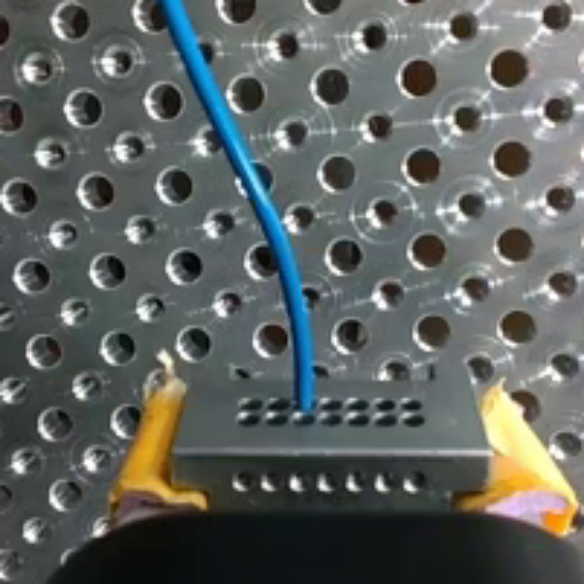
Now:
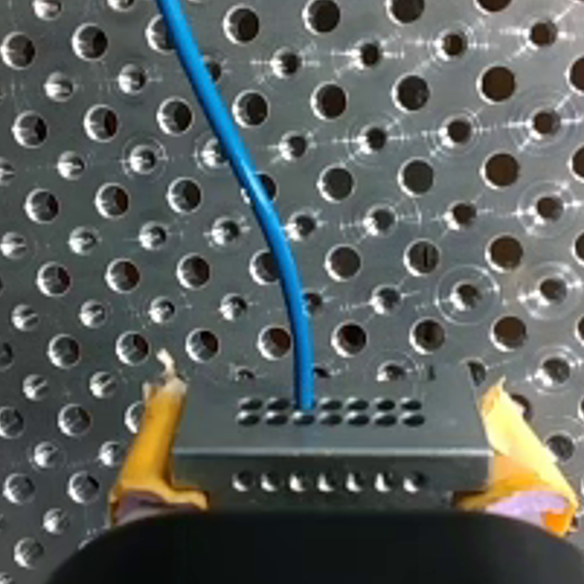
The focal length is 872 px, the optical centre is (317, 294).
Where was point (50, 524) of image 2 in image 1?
[30, 534]
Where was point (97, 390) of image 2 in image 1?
[80, 393]
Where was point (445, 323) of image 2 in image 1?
[451, 319]
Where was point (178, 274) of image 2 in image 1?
[168, 269]
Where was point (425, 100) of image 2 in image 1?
[432, 85]
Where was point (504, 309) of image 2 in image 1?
[512, 303]
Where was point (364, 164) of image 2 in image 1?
[367, 152]
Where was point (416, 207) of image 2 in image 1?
[421, 198]
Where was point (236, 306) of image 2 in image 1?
[230, 303]
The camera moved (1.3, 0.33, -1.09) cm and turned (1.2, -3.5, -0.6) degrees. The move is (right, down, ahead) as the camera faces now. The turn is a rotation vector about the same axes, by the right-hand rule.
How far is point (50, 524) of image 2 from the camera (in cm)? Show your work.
Same point in image 1: (30, 534)
Lens distortion: small
With the camera's turn undone = (30, 534) rotated by (-1.2, 3.5, 0.6) degrees = (84, 547)
Parallax in x = 84 - 50 = 34 px
Pixels from centre = 84 - 317 = -233 px
Depth = (focal length * move right - pixels from centre * move ahead) / parallax = (872 * 1.3 - (-233) * (-1.09)) / 34 = (1133.6 - 253.97) / 34 = 879.63 / 34 = 25.9 cm
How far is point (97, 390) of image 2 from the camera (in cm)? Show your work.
Same point in image 1: (80, 393)
Lens distortion: small
With the camera's turn undone = (80, 393) rotated by (-1.2, 3.5, 0.6) degrees = (135, 408)
Parallax in x = 135 - 97 = 38 px
Pixels from centre = 135 - 317 = -182 px
Depth = (focal length * move right - pixels from centre * move ahead) / parallax = (872 * 1.3 - (-182) * (-1.09)) / 38 = (1133.6 - 198.38) / 38 = 935.22 / 38 = 24.6 cm
